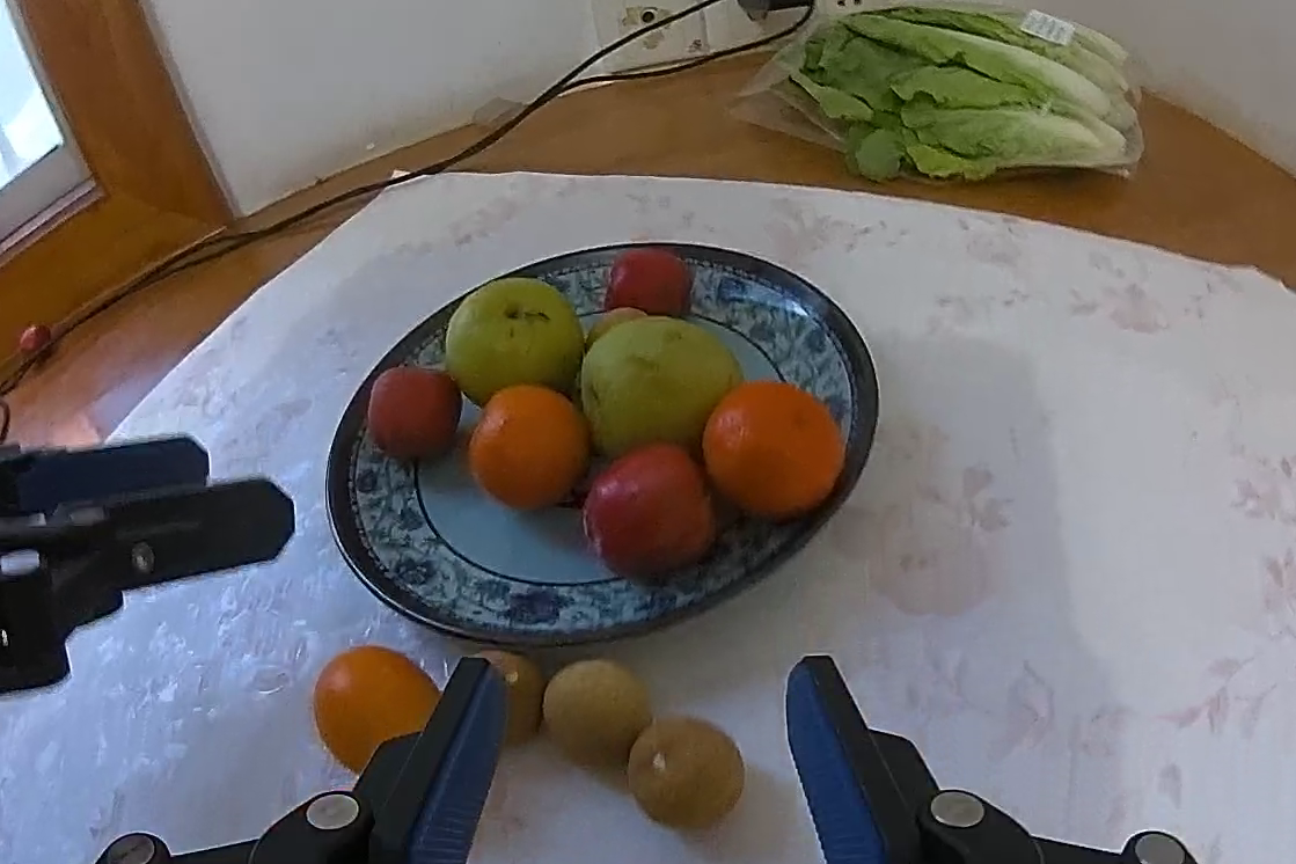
Camera depth of the blue patterned plate @ <446, 556> relative to the brown round fruit @ <683, 766>: farther.
the way the blue patterned plate @ <446, 556> has to move sideways to be horizontally centred in the shot: right.
The brown round fruit @ <683, 766>, when compared with the blue patterned plate @ <446, 556> in the photo, sits on the right.
Along the image's vertical axis, the blue patterned plate @ <446, 556> is displaced from the brown round fruit @ <683, 766> in this direction: up.
